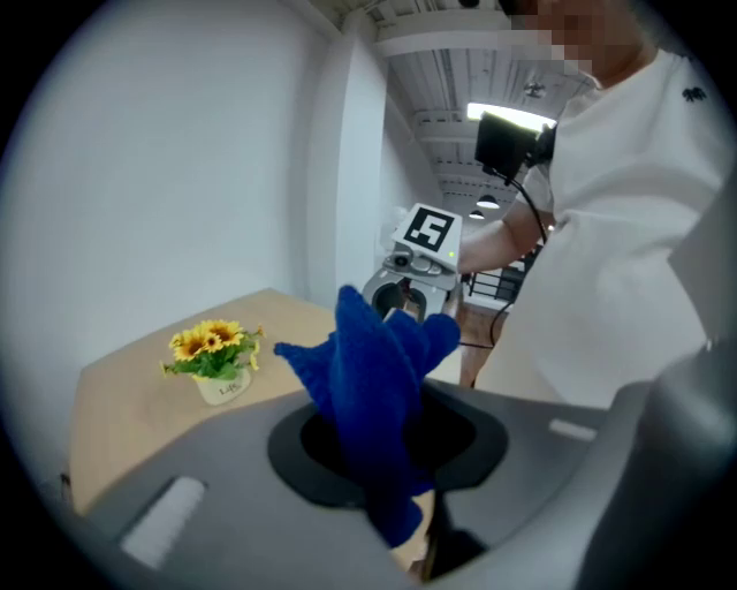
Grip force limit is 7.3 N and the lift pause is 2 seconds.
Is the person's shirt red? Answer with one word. White
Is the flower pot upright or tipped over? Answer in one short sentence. The flower pot is standing upright.
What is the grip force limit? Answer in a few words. 7.3 N
Now determine: the spot at (266, 180) or the spot at (340, 228), which is farther from the camera? The spot at (340, 228).
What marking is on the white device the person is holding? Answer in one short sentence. It has a black and white square marker on it.
